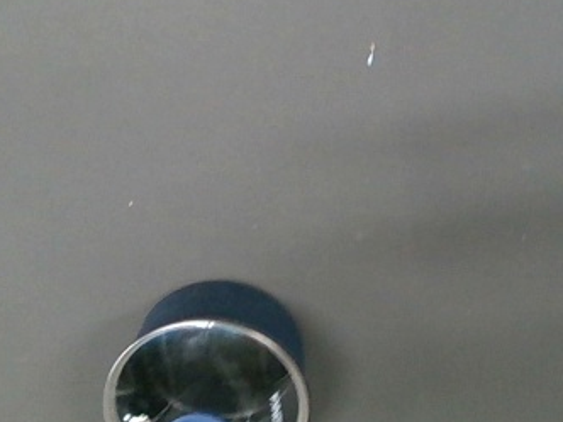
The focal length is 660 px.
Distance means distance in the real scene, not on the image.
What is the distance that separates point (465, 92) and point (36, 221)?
0.388 m

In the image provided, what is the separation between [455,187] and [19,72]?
0.377 m

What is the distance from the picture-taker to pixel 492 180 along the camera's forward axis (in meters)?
0.563

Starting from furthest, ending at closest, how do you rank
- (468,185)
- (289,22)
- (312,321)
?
1. (312,321)
2. (468,185)
3. (289,22)

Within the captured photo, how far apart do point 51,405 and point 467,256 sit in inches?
17.05

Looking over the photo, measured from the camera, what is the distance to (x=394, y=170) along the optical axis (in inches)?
22.19

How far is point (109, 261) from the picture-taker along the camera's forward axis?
60.3 cm

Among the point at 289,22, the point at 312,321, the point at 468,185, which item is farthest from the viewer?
the point at 312,321

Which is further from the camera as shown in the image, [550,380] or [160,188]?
[550,380]

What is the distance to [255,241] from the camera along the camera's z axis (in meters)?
0.591

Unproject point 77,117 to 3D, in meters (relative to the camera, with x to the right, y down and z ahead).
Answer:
(-0.170, -0.078, 0.558)

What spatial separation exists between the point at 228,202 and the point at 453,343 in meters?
0.254

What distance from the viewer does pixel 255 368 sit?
1.809 feet

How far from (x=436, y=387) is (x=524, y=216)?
7.56 inches

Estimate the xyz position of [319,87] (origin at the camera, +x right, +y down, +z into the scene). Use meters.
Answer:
(0.032, -0.101, 0.542)

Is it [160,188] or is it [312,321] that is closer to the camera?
[160,188]

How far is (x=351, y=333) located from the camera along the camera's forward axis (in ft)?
2.034

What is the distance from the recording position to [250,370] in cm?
54.6

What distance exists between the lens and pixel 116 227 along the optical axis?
59.2 centimetres

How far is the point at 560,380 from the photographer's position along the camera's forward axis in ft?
2.068

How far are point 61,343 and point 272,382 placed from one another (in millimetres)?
217

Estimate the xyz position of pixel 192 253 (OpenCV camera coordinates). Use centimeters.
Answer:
(-8.0, 3.9, 59.8)
